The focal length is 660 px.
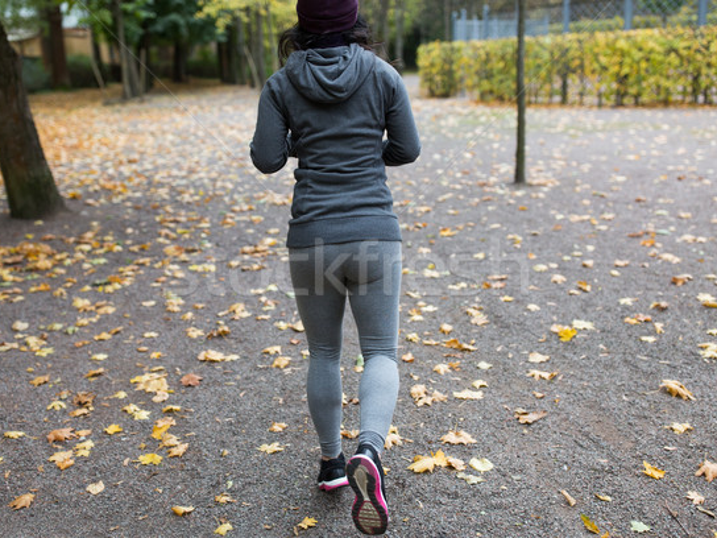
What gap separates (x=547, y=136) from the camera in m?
12.2

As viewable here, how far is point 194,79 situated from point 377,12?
12365mm

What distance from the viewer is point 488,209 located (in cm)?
768

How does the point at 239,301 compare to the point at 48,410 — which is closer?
the point at 48,410

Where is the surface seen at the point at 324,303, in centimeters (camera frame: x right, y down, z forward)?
(-12, 13, 242)

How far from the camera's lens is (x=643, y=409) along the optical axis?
3468 mm

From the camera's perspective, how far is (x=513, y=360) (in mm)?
4114

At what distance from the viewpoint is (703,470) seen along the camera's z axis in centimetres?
291

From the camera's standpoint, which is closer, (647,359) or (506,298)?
(647,359)

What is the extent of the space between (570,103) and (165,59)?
1137 inches

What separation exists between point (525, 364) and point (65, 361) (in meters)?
2.97

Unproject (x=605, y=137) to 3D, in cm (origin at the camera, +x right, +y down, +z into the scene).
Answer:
(435, -231, 1168)

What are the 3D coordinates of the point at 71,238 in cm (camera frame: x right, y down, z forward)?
(-304, -33, 694)

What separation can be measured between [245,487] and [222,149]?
1026 cm

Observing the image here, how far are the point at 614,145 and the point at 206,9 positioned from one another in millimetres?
15619

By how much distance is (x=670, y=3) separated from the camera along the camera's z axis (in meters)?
18.5

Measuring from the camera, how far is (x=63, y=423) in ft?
11.7

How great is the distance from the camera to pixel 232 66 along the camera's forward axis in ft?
108

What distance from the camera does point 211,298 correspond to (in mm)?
5399

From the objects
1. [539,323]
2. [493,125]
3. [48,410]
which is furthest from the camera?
[493,125]

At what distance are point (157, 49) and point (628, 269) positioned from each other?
3709cm

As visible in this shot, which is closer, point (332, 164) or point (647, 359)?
point (332, 164)

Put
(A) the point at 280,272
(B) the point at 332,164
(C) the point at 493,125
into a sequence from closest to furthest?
(B) the point at 332,164
(A) the point at 280,272
(C) the point at 493,125
